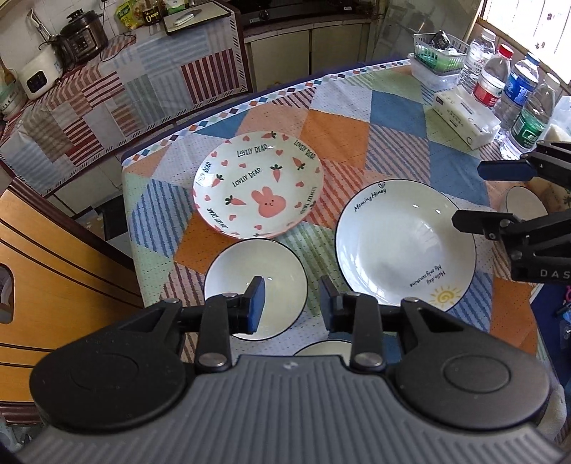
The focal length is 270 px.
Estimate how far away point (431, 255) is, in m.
0.323
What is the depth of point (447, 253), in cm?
32.0
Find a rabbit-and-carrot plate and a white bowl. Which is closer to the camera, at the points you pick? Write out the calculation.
Rabbit-and-carrot plate: pixel (256, 186), depth: about 41.4 cm
White bowl: pixel (399, 245), depth: about 33.5 cm
Compare the depths: 33.5 < 41.4
Closer to the camera: white bowl
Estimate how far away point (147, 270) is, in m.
0.362
